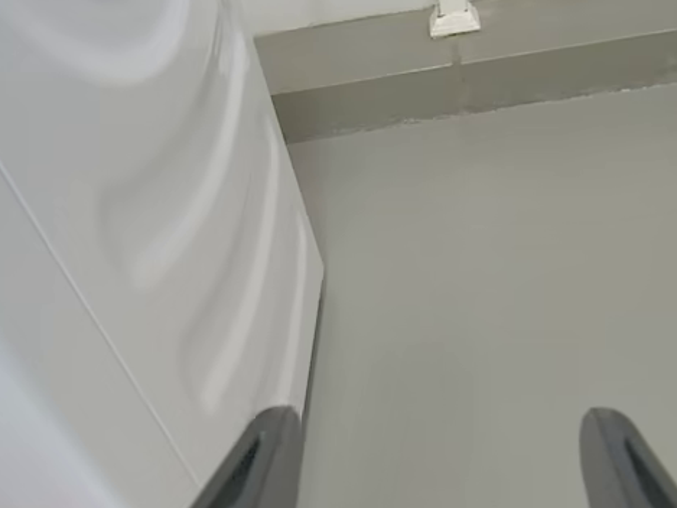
<question>Who is nearer to the camera, the spot at pixel (23, 101) or the spot at pixel (215, 393)?</question>
<answer>The spot at pixel (23, 101) is closest.</answer>
<question>Ranking the spot at pixel (644, 240) and the spot at pixel (254, 290) by distance from the camera, which comes out farther?</question>
<answer>I'd go with the spot at pixel (644, 240).</answer>
<question>In three-dimensional space, how far apart are the spot at pixel (254, 290) and the spot at pixel (51, 504) (millimetres)?</question>
<answer>Roughly 261 millimeters.</answer>
